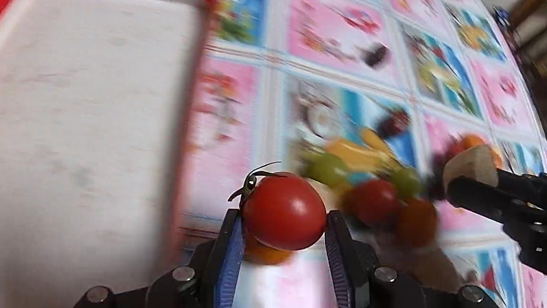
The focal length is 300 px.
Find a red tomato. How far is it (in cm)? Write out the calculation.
Pixel: (283, 211)
Edge pixels: (255, 189), (319, 239)
Size in the image = √((319 − 255)² + (239 − 189)²) = 81 px
Actual size ≈ 3.1 cm
Distance from the camera = focal length × actual size / size in the image = 300 × 3.1 / 81 = 11.5 cm
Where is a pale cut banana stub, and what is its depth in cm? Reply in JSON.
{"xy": [476, 161], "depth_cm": 17.9}
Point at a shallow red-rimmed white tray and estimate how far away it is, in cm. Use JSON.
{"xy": [43, 192], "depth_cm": 13.2}
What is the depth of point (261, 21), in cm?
25.4
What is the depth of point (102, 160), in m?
0.155
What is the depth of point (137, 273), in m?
0.136
